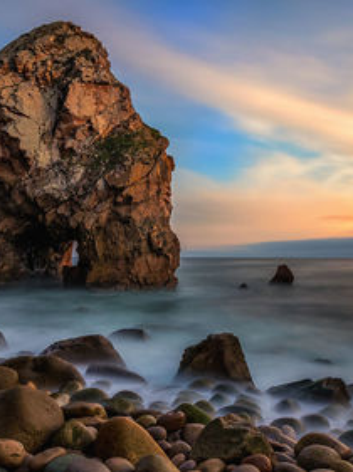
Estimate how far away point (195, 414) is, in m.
3.909
